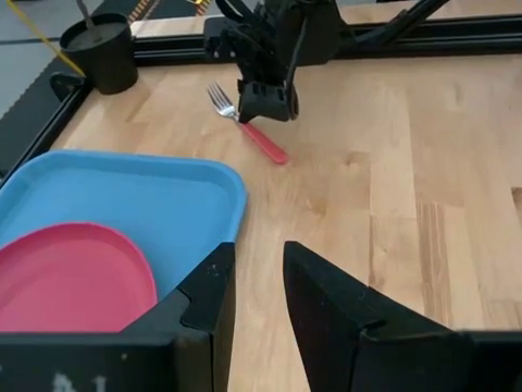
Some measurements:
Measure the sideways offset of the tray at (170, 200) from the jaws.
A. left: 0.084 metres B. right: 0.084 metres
A
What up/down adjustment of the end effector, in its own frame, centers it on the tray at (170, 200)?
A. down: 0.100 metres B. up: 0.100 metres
A
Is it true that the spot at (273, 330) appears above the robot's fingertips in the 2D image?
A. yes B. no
B
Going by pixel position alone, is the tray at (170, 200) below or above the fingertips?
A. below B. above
B
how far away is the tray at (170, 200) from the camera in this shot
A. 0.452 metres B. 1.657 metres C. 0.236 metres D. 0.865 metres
A
